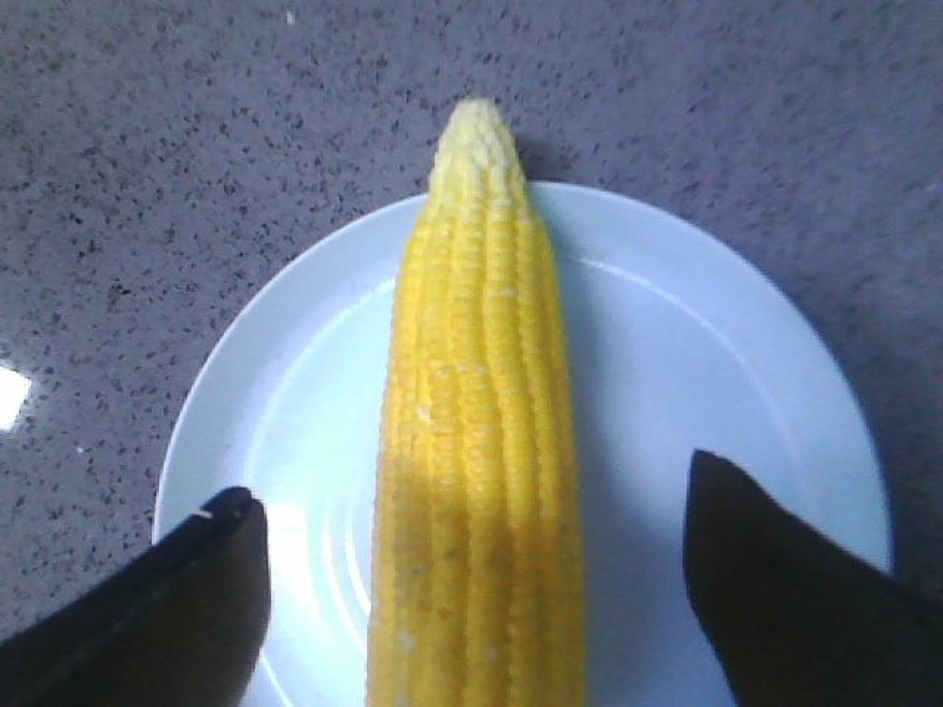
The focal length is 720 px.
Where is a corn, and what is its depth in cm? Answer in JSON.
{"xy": [479, 444], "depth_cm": 15.8}
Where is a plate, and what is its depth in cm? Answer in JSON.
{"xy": [693, 339], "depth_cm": 19.6}
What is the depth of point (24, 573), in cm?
22.5
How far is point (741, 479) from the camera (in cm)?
11.1
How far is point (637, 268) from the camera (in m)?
0.201
